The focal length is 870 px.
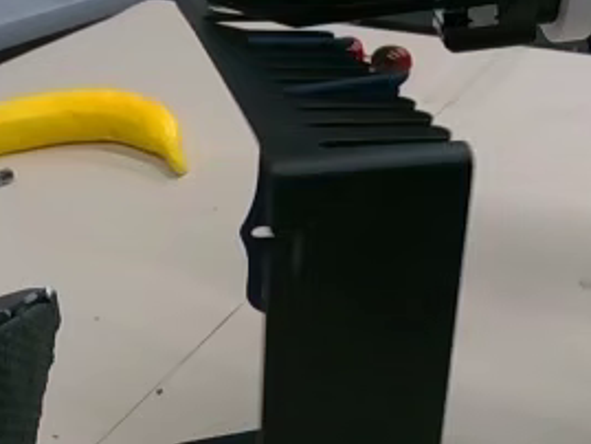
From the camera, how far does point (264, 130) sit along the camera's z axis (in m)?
0.205

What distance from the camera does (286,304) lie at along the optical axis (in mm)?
200

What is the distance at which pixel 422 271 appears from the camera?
8.03 inches

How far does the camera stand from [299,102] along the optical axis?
222 mm

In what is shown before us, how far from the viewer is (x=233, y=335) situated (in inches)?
16.97

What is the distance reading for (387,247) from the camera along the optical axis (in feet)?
0.653

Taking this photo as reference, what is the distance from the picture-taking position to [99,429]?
0.376m

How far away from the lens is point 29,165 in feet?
2.025

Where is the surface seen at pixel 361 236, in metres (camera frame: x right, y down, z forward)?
(0.015, 0.003, 0.196)

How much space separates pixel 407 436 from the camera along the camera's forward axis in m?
0.225

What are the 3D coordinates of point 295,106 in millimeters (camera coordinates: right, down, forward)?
(0, -29, 220)

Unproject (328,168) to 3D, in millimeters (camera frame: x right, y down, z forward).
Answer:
(7, -12, 188)
